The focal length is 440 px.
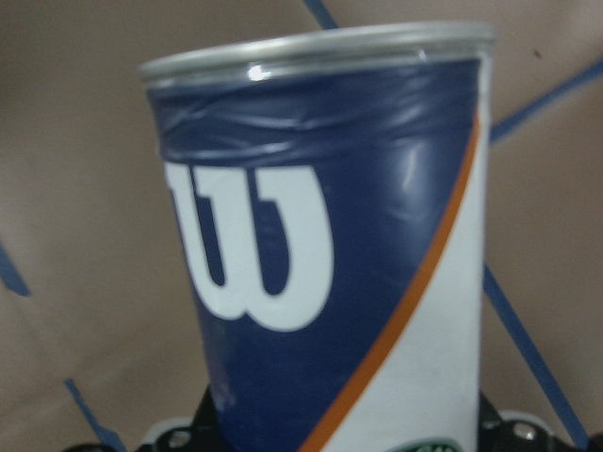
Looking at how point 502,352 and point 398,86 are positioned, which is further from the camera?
point 502,352

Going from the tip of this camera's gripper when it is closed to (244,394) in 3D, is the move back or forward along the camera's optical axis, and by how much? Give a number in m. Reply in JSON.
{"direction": "back", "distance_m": 0.065}

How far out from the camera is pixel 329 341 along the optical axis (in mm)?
85

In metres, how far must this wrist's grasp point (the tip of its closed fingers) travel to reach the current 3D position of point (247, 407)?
0.071

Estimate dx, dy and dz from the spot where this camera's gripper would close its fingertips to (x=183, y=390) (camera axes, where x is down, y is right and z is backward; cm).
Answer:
(3.6, -8.2, -8.9)

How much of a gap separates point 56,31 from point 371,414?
0.906ft

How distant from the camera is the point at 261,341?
9.1cm

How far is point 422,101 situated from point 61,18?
25.9 centimetres

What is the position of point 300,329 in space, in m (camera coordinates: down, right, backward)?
(0.021, -0.001, -0.087)

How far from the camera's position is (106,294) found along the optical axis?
0.249m

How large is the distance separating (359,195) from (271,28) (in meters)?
0.216

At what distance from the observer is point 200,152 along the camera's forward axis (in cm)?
8.9

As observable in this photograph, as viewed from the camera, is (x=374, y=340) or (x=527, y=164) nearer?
(x=374, y=340)

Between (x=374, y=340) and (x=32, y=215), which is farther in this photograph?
(x=32, y=215)

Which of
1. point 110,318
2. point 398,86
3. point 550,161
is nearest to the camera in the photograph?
point 398,86

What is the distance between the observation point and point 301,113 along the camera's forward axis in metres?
0.079

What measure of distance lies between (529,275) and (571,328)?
0.042 m

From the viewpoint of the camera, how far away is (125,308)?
24.9 cm

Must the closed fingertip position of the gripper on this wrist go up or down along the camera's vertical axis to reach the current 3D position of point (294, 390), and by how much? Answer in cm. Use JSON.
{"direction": "up", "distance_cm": 2.6}

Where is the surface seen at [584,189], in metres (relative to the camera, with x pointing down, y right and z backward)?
(-0.021, 0.172, -0.269)

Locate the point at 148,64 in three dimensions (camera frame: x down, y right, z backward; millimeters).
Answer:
(-92, -92, -251)

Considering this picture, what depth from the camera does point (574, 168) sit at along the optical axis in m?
0.270

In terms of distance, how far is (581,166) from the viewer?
0.270m

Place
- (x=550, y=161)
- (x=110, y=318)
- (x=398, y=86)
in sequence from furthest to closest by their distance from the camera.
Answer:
(x=550, y=161) > (x=110, y=318) > (x=398, y=86)

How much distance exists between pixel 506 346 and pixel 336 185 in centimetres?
23.0

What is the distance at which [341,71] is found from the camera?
0.078m

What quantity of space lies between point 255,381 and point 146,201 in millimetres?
186
